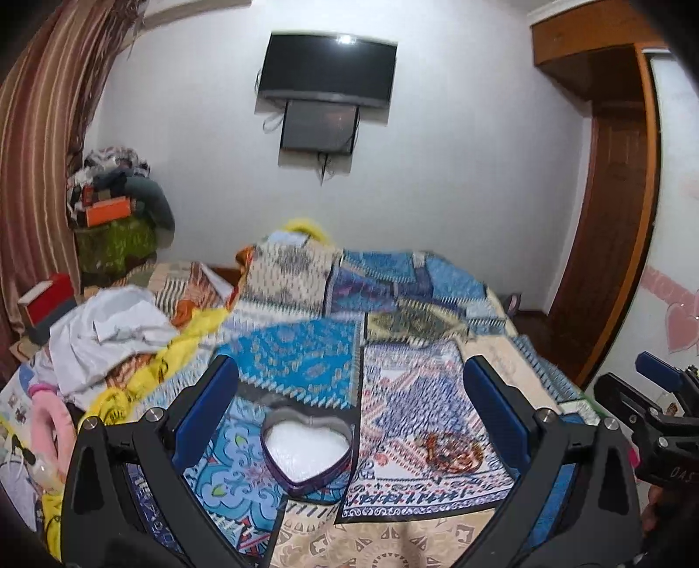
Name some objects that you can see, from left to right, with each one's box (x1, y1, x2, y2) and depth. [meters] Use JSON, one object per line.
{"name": "black wall-mounted television", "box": [258, 33, 397, 108], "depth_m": 1.151}
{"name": "heart-shaped box", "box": [260, 407, 353, 497], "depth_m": 0.271}
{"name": "white cloth", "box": [266, 230, 309, 246], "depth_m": 0.842}
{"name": "yellow cloth", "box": [282, 218, 331, 245], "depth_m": 1.577}

